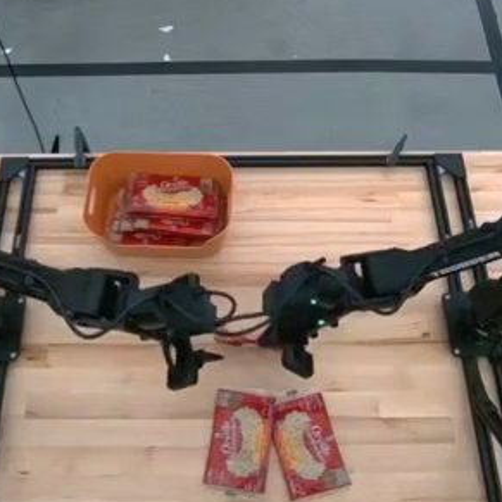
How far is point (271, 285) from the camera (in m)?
0.84
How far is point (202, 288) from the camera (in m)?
0.82
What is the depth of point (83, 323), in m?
0.75
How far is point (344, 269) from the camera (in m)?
0.78
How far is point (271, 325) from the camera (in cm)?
90.6
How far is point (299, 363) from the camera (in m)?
0.81
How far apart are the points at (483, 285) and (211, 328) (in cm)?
46.1
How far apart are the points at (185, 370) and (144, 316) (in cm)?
12.1
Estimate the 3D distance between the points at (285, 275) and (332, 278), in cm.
17.9
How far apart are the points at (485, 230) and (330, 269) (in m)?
0.20
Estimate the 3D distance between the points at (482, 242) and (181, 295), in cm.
39.4
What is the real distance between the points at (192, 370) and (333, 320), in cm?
22.5
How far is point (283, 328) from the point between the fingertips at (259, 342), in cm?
7.3
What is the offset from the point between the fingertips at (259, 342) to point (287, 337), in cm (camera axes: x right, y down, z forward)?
3.9, -2.1, -7.0
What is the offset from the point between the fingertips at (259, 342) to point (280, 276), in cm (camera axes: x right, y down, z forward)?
3.4, -11.1, -0.6
